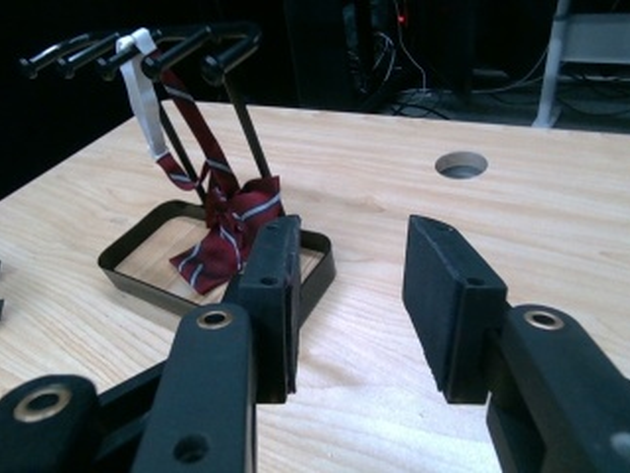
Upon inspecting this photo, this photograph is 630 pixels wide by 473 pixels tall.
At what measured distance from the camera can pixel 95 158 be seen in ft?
2.00

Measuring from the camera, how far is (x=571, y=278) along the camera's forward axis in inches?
11.51

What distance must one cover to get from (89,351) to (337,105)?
1.54m

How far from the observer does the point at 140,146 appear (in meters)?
0.61

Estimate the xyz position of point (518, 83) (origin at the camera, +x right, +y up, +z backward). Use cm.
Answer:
(85.2, 63.7, -177.2)

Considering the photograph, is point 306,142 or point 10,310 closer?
point 10,310

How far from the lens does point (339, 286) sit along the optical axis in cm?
33.1

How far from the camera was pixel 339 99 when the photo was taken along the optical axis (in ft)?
5.58

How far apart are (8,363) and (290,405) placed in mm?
244

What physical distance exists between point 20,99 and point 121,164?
1.781ft

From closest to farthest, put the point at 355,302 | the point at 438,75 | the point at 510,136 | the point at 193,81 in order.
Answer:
the point at 355,302 → the point at 510,136 → the point at 193,81 → the point at 438,75

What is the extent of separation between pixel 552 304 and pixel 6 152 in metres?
1.06

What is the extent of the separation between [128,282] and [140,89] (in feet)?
0.50

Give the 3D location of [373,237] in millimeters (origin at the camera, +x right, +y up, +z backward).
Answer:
(50, -1, -366)

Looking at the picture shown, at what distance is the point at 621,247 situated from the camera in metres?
0.30

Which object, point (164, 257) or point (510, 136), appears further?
point (510, 136)

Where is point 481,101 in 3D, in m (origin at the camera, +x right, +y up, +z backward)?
(0.707, 0.573, -1.805)

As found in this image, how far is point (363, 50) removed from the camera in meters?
1.75

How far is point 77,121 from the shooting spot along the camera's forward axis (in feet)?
3.40

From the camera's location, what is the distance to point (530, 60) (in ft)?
5.72

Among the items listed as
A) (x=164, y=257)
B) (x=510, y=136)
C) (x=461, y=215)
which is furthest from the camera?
(x=510, y=136)

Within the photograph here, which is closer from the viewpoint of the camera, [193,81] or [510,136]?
[510,136]

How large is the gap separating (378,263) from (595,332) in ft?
0.50
